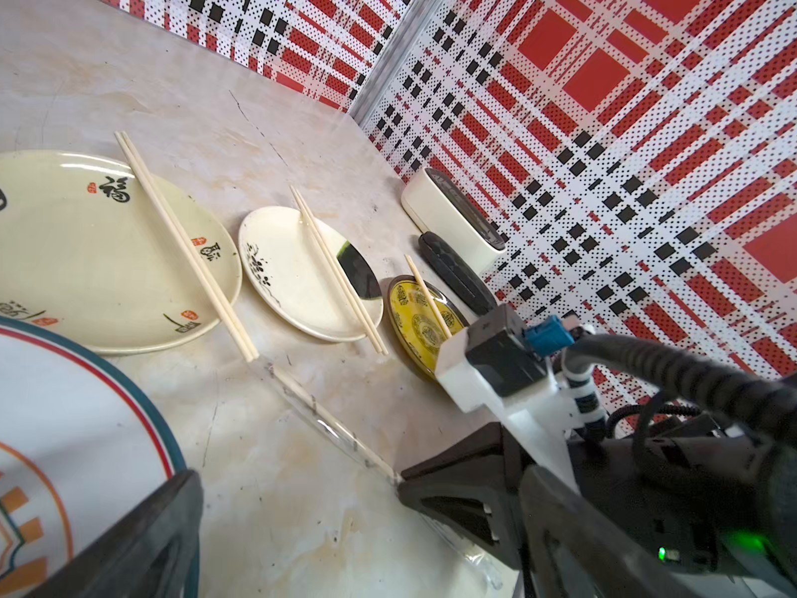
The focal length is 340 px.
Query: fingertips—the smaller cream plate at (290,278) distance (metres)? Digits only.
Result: 0.225
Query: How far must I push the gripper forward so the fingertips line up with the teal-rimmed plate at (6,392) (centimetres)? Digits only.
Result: 4.5
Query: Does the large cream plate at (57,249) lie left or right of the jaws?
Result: left
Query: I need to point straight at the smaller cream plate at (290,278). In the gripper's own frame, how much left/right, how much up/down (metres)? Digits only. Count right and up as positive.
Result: (-0.062, -0.036)
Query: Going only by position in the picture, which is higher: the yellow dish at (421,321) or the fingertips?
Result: The yellow dish at (421,321)
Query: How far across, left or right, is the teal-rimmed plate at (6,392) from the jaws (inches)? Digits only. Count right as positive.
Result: -5.8
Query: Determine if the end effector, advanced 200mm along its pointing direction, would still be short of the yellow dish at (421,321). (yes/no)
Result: Yes
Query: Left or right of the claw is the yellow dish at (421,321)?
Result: right
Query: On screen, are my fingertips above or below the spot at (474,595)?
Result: Above
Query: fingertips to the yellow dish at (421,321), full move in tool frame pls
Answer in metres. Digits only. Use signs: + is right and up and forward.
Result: (0.072, -0.115, 0.277)
